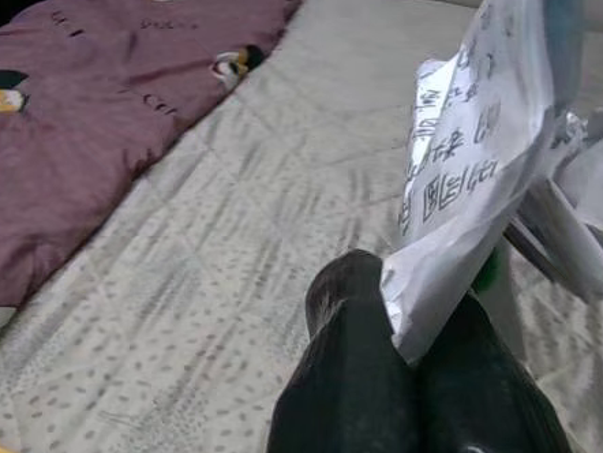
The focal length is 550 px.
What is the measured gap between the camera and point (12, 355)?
489mm

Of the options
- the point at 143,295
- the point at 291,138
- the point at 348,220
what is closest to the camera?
the point at 143,295

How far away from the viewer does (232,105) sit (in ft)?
2.69

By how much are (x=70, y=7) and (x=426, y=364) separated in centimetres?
105.6

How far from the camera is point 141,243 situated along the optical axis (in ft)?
1.96

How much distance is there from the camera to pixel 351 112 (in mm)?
820

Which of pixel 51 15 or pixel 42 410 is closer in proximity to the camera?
pixel 42 410

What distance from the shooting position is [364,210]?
2.130 feet

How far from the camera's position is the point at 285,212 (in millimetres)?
642

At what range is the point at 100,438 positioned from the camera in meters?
0.43

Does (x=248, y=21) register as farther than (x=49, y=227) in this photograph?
Yes

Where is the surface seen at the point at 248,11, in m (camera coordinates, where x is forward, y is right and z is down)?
(0.993, -0.090, -0.375)

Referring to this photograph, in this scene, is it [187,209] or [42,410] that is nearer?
[42,410]

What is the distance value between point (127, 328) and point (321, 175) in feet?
1.00

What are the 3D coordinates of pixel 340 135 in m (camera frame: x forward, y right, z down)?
(0.771, 0.055, -0.125)

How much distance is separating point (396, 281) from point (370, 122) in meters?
0.76

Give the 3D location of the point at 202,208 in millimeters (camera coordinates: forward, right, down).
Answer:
(642, -112, -20)

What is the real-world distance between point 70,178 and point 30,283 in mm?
146

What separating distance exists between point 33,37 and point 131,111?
0.922 ft

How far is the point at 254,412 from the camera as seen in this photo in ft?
1.47

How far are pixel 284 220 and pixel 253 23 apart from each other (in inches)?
18.76

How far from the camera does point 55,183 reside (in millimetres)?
627

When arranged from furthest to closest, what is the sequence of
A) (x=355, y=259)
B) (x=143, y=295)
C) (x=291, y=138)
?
(x=291, y=138) > (x=143, y=295) > (x=355, y=259)
